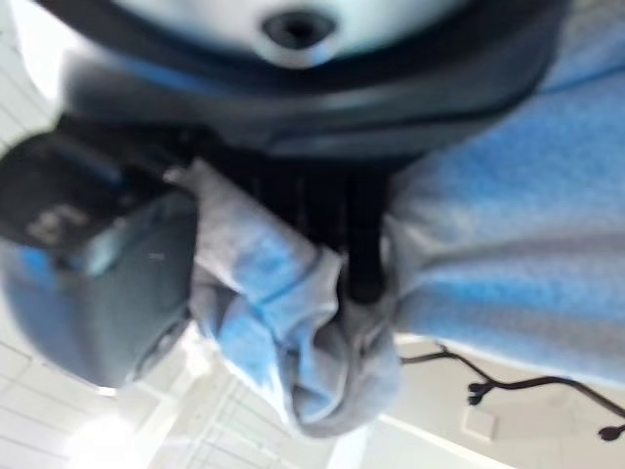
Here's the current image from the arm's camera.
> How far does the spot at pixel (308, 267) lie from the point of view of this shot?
6.7 cm
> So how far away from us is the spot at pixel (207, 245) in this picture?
6.9 cm
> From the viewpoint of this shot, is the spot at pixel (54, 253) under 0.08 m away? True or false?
True
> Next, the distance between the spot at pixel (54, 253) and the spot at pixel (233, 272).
3.3 cm
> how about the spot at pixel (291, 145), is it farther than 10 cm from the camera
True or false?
False
